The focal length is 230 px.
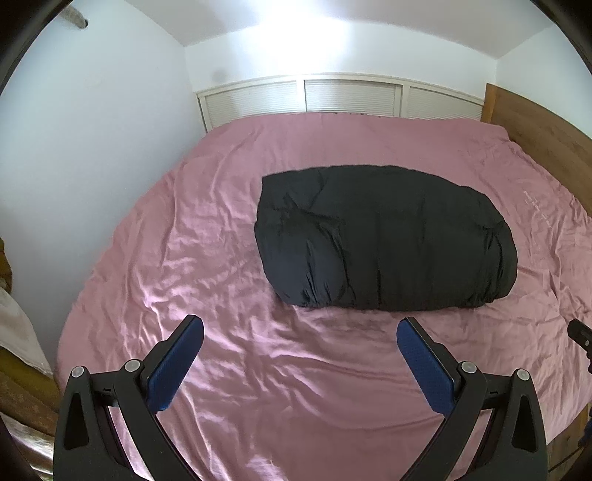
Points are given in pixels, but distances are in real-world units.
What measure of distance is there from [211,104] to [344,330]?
5.917 ft

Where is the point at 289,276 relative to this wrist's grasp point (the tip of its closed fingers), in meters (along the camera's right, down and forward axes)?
(-0.016, 0.007, 0.243)

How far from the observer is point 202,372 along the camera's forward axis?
0.335 m

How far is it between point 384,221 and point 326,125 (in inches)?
37.12

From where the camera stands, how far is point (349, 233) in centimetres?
37.9

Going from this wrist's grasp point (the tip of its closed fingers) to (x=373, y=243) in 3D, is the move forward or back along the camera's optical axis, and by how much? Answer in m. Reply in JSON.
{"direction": "forward", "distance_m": 0.236}

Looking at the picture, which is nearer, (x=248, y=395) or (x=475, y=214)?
(x=248, y=395)

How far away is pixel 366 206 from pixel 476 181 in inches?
26.95

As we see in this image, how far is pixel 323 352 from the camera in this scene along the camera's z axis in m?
0.367

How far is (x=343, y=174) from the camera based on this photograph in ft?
1.529

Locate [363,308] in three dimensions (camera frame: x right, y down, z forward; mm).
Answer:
(119, 107, 401)

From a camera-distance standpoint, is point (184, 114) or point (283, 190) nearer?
point (283, 190)

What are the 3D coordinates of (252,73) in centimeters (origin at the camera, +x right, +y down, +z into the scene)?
(-32.9, -125.3, 122.3)

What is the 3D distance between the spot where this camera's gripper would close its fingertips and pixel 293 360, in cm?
27.8

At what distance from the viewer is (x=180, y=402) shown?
0.300 metres

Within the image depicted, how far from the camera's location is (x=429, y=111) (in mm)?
1250

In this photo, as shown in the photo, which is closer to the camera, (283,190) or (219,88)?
(283,190)

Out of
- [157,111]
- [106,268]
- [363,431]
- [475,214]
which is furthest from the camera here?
[157,111]

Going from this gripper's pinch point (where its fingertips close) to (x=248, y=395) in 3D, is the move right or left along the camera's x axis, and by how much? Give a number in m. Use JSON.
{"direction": "left", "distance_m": 0.083}

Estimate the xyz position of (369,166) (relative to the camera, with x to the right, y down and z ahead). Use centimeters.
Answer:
(15.9, -19.0, 47.1)

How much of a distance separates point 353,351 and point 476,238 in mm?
331

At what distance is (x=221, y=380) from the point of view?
12.89 inches

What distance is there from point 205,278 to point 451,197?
1.869ft

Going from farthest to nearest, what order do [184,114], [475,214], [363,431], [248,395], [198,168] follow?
1. [184,114]
2. [198,168]
3. [475,214]
4. [248,395]
5. [363,431]

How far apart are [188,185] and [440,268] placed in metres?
0.809

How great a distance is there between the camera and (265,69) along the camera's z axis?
1204 mm

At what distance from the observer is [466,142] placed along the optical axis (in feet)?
2.853
